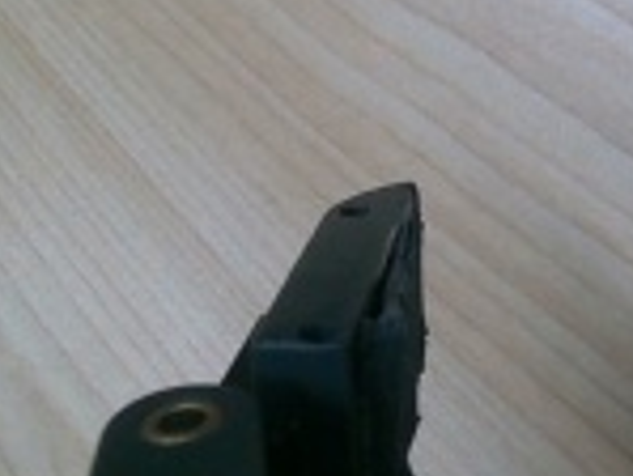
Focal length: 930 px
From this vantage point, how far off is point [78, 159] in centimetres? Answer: 18.1 centimeters
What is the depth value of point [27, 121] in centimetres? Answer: 18.7 centimeters
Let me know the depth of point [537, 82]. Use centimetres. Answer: 15.4 centimeters
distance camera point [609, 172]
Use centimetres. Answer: 14.5 centimeters
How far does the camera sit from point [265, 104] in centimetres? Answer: 17.1 centimeters
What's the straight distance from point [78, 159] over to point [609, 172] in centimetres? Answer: 9.6 centimeters
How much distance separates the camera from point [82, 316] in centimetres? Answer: 17.2 centimeters
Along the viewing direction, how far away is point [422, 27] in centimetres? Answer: 16.4 centimeters
